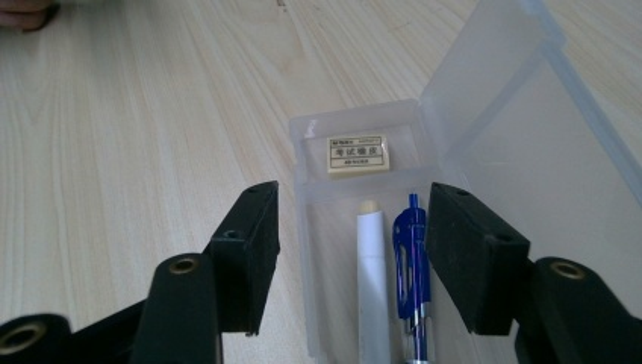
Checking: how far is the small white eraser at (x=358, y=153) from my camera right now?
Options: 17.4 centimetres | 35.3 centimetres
17.4 centimetres
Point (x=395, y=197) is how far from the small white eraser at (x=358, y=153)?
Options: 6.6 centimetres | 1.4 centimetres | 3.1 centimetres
3.1 centimetres
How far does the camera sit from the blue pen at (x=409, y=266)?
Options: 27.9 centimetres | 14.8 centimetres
14.8 centimetres
